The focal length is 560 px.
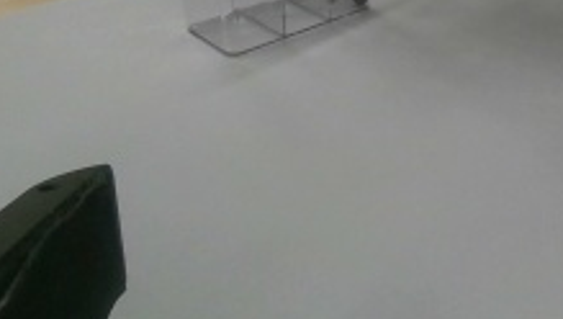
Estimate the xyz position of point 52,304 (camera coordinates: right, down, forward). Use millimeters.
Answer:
(-29, 19, 74)

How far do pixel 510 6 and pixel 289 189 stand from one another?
0.870ft

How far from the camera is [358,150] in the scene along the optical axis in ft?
0.91

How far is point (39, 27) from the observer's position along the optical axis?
1.305 ft

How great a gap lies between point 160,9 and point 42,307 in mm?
375

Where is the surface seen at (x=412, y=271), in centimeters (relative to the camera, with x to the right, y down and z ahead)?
(5.2, 4.4, 21.6)

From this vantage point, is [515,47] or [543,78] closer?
[543,78]

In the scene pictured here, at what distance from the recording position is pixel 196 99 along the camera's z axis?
319 millimetres

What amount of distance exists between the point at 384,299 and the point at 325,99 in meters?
0.14

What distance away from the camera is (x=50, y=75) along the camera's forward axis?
343 mm

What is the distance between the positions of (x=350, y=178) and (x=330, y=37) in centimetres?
14.8

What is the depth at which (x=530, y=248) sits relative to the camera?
22.3 cm

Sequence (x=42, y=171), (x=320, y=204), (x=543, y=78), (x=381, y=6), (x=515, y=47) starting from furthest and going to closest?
(x=381, y=6) → (x=515, y=47) → (x=543, y=78) → (x=42, y=171) → (x=320, y=204)

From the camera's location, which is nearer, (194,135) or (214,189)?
(214,189)

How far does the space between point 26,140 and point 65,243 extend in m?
0.24

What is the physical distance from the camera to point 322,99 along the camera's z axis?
0.32 metres

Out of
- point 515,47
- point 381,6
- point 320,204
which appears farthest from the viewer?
point 381,6

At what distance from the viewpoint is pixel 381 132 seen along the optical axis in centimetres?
28.9

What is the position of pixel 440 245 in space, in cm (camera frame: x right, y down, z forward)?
(6.6, 3.6, 22.7)

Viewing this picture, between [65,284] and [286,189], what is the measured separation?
0.18m

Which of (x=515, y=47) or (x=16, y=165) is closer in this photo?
(x=16, y=165)

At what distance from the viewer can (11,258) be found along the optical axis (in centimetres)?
6.7

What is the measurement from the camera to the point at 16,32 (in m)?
0.39
